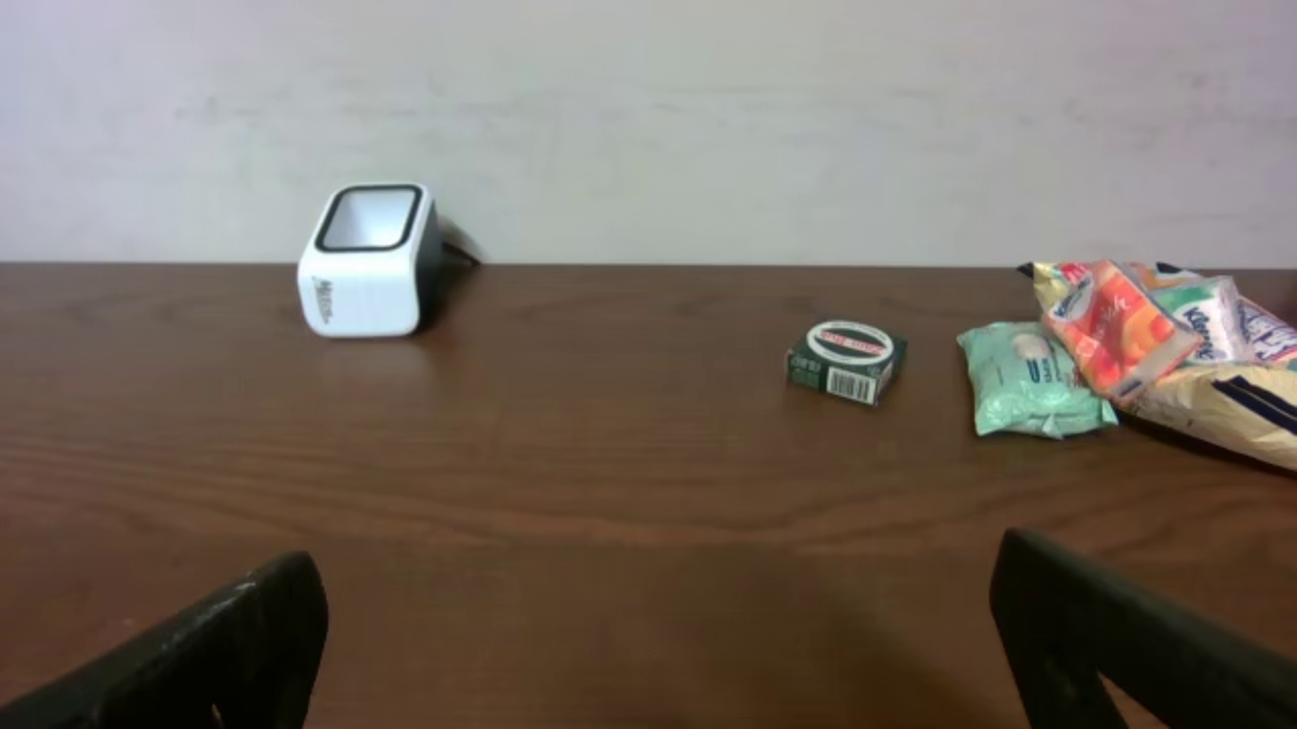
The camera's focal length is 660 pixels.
Tell me how wide the colourful snack bag at (1123, 337) is.
Roughly 7.2 cm.

Please report the distance between the lens and the colourful snack bag at (1123, 337).
Roughly 35.9 cm.

Could you work out the distance between the pale green packet at (1034, 397) and the small dark green box at (844, 361)?
Roughly 11.0 cm.

